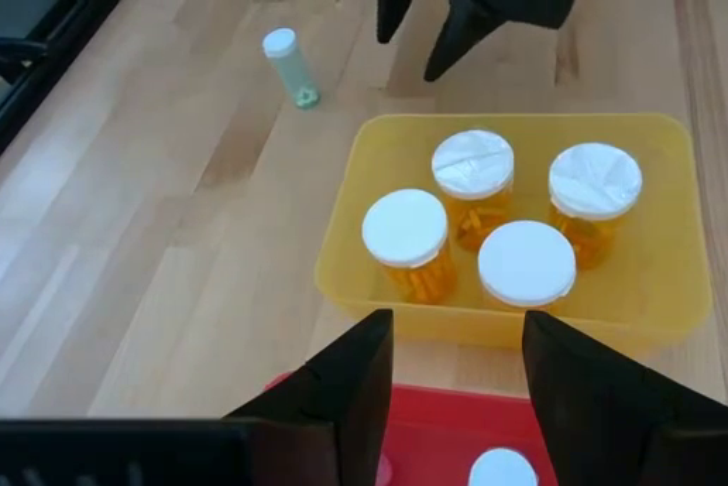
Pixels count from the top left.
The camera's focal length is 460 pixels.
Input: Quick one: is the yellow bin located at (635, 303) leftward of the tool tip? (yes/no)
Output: no
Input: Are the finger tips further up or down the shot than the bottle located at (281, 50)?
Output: In the shot, the finger tips appear further down.
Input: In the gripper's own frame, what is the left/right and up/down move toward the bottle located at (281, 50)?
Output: Move 11.5 centimetres left and 8.8 centimetres up.
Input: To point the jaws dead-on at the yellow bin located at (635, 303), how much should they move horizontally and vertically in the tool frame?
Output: The gripper should go 11.8 centimetres right and 6.0 centimetres down.
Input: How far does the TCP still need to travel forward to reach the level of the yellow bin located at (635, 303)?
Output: 14.7 centimetres or so.
